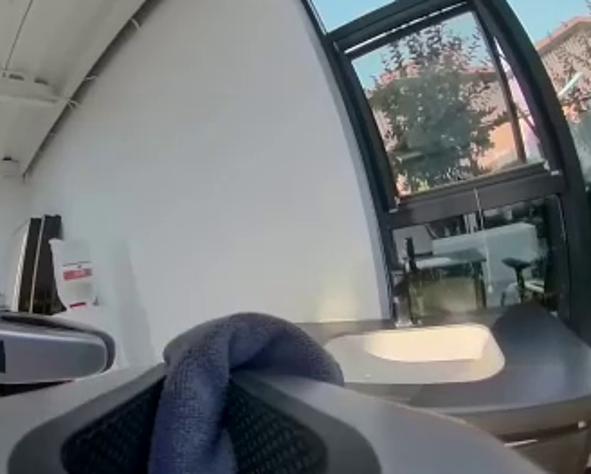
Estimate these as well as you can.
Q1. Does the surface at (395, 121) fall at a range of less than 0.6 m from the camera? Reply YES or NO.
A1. NO.

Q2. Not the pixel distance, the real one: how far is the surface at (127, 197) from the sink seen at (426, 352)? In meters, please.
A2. Looks like 1.83 m.

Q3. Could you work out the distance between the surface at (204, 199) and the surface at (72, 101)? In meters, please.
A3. Roughly 2.12 m.

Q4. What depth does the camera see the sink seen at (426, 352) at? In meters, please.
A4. About 0.79 m from the camera.

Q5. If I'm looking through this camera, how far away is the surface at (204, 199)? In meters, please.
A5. Its depth is about 1.30 m.

